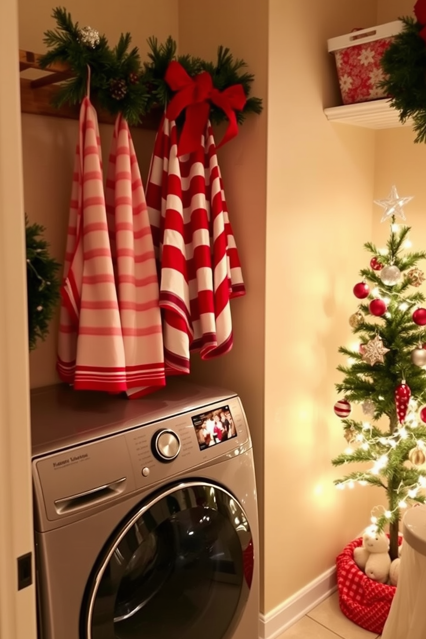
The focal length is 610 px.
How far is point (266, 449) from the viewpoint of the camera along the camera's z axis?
6.38ft

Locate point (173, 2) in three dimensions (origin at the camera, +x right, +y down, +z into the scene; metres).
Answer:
(-0.13, -1.06, 2.04)

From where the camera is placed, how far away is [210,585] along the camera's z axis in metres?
1.67

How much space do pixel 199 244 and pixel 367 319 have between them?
2.86 ft

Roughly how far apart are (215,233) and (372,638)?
4.82ft

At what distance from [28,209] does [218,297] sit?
1.97ft

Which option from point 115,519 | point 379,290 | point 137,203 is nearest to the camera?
point 115,519

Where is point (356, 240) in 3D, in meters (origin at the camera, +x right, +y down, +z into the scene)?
(0.53, -0.29, 2.25)

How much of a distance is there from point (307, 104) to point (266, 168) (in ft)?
0.96

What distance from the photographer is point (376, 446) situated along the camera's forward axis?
2123mm

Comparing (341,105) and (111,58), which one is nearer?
(111,58)

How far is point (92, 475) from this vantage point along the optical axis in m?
1.36

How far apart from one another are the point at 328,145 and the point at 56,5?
945mm

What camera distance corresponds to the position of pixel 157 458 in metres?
1.50

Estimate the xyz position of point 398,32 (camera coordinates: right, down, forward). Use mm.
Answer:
(541, -834, 1766)

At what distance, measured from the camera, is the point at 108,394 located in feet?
5.74

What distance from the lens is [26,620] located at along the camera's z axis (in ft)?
3.12

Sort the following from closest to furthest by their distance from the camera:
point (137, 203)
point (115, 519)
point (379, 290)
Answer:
1. point (115, 519)
2. point (137, 203)
3. point (379, 290)

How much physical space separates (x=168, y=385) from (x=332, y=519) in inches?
34.9

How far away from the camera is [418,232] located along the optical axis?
224cm

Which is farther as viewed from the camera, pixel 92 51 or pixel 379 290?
pixel 379 290

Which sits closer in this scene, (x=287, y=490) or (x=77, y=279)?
(x=77, y=279)

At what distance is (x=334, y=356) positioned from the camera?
220 centimetres
